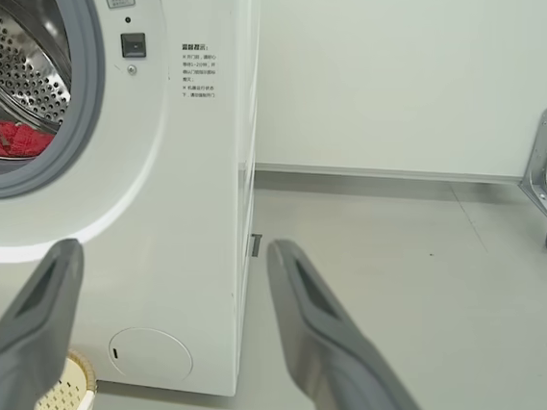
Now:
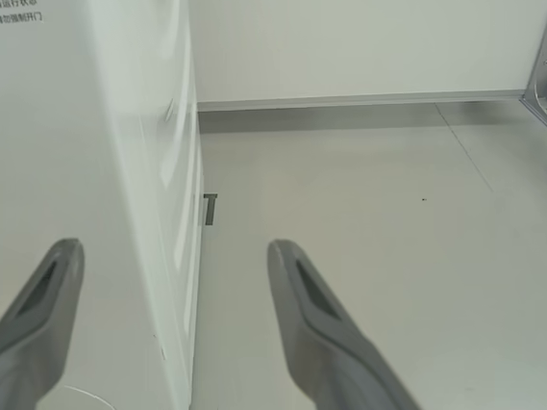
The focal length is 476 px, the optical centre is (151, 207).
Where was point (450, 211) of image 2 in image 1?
[452, 266]
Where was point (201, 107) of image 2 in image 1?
[258, 166]
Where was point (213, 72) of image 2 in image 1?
[274, 140]
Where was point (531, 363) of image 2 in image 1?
[504, 379]
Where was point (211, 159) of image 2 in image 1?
[261, 207]
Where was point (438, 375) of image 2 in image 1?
[430, 380]
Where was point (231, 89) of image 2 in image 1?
[279, 153]
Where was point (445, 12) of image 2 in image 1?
[456, 110]
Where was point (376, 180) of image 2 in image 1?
[393, 237]
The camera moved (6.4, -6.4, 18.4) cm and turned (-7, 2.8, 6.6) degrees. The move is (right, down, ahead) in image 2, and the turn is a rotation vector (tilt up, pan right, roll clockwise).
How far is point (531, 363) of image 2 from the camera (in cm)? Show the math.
In image 1: (504, 379)
Lens distortion: too large to triangulate
Estimated depth ≈ 48.5 cm
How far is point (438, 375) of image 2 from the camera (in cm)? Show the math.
In image 1: (430, 380)
Lens distortion: small
Corrected for the turn = (430, 380) rotated by (7, -2.8, -6.6) degrees = (405, 284)
Parallax in y = 284 − 375 = -91 px
Pixels from centre = 284 − 207 = 77 px
Depth = (focal length × move down − pixels from centre × move ahead) ÷ parallax = (476 × (-6.4) − 77 × 18.4) ÷ (-91) = (-3046.4 − 1416.8) ÷ (-91) = -4463.2 ÷ (-91) = 49.0 cm
